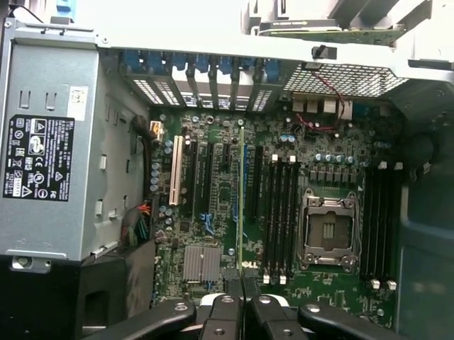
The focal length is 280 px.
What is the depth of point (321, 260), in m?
0.349
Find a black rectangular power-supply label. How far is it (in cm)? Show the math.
Position in the image: (38, 161)
Endpoints: (35, 199), (41, 116)
Apparent span = √((41 − 35)² + (199 − 116)²) = 83 px
True span ≈ 6.3 cm
Distance from the camera = focal length × true span ÷ apparent span = 280 × 6.3 ÷ 83 = 21.3 cm
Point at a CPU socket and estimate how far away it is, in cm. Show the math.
Position in the image: (328, 233)
Endpoints: (327, 264), (331, 198)
Apparent span = √((331 − 327)² + (264 − 198)²) = 66 px
True span ≈ 8.4 cm
Distance from the camera = focal length × true span ÷ apparent span = 280 × 8.4 ÷ 66 = 35.6 cm
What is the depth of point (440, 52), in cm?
22.8
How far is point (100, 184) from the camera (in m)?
0.234
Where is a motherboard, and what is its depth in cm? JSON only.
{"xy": [286, 195], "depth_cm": 35.4}
